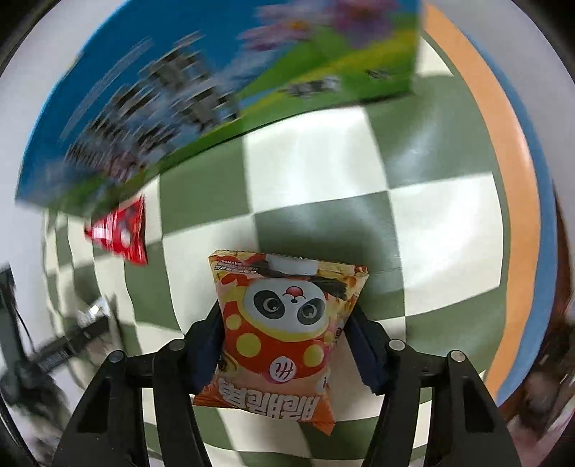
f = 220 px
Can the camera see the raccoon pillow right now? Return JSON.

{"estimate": false}

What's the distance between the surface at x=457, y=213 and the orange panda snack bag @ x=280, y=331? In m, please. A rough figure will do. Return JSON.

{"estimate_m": 0.12}

